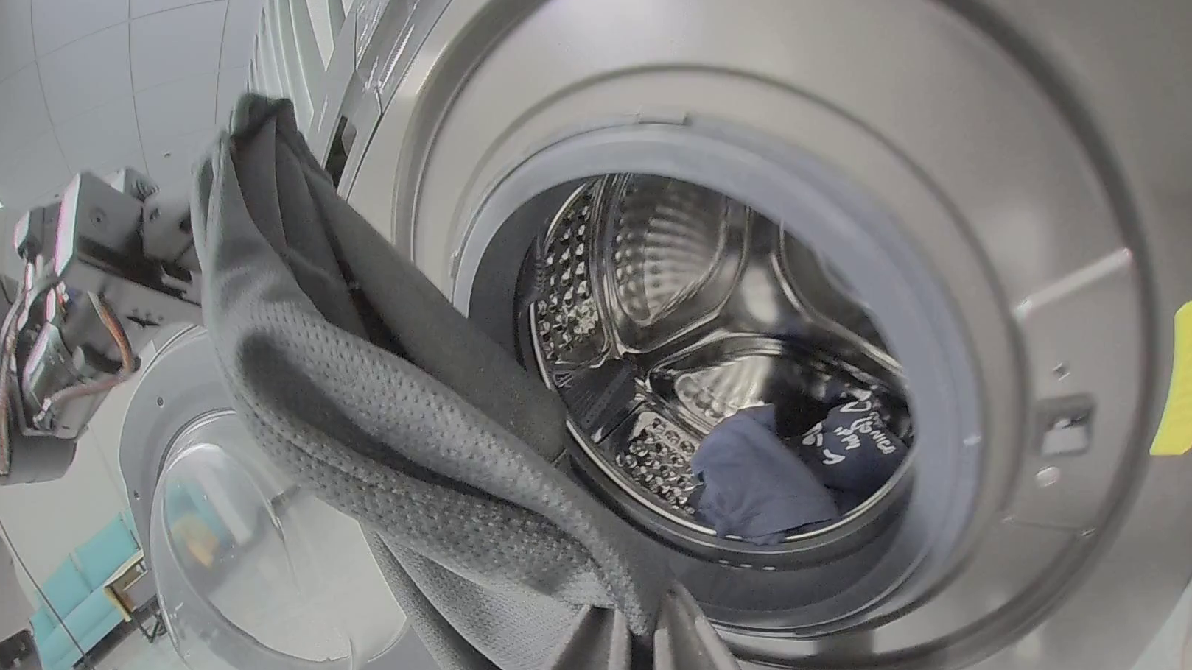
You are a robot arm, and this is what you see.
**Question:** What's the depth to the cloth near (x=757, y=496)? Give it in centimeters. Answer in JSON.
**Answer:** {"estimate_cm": 29.3}

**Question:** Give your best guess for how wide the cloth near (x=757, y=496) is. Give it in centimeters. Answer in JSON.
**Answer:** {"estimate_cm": 10.0}

